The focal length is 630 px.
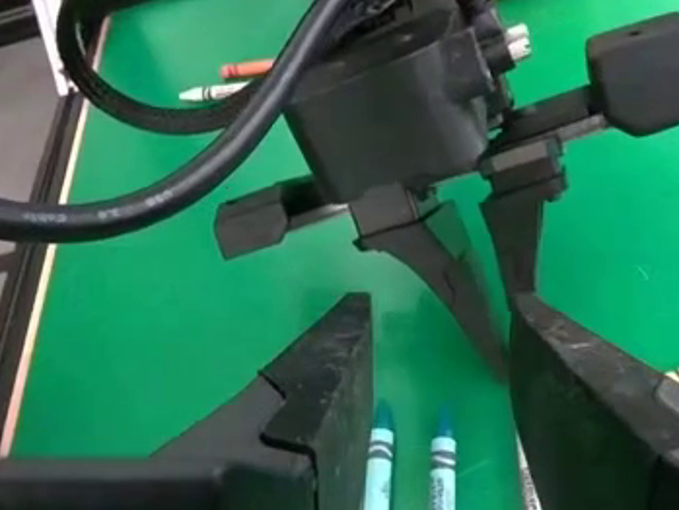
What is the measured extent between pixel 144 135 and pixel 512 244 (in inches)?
10.88

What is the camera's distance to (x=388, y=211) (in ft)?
0.687

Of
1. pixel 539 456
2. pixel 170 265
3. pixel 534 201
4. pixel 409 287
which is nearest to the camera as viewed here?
pixel 539 456

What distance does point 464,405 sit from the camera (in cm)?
23.8

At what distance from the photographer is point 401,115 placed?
0.166m

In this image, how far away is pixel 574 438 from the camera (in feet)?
0.254

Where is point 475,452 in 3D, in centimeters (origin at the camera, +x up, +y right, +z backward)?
(-7.0, 4.9, -22.6)

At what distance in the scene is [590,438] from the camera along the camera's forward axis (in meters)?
0.073

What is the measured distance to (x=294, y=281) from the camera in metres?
0.300

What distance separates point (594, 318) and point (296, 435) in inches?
8.36

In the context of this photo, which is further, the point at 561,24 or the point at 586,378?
the point at 561,24

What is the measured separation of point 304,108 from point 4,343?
0.229m

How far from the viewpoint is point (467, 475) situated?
222 mm

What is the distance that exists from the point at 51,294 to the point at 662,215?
29.9 centimetres

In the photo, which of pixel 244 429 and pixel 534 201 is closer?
pixel 244 429

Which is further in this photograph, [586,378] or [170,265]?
[170,265]

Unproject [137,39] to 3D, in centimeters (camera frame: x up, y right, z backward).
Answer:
(16.8, -15.6, -49.8)

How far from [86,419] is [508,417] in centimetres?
17.6

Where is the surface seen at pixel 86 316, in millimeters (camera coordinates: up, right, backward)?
(-29, -122, -320)

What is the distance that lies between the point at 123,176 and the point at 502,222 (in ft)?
0.837

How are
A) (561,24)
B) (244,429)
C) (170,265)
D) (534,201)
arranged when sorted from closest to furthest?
(244,429) → (534,201) → (170,265) → (561,24)

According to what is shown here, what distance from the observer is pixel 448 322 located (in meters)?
0.264

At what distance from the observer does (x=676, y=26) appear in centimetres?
17.0
